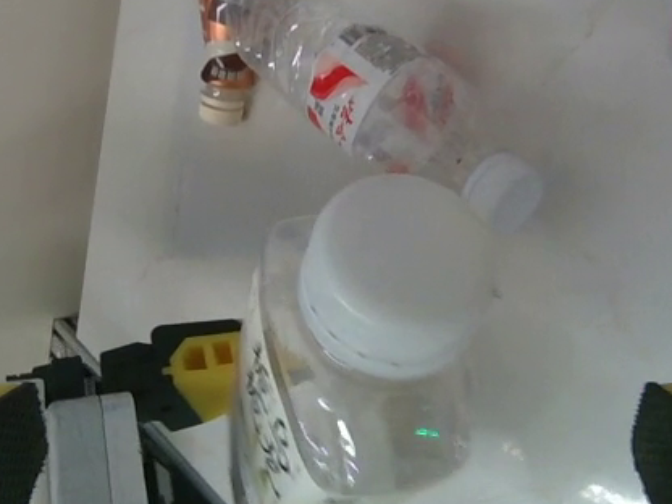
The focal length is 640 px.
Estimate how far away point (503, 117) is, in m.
0.306
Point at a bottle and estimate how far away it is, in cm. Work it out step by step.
Location: (385, 99)
Endpoints: (350, 153), (416, 48)
Apparent size = sqrt((416 - 350)**2 + (153 - 48)**2) = 124 px
Real size ~ 5.7 cm
Depth = focal length * real size / apparent size = 640 * 5.7 / 124 = 29.4 cm
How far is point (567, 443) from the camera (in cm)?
26.9
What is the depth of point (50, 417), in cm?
17.3
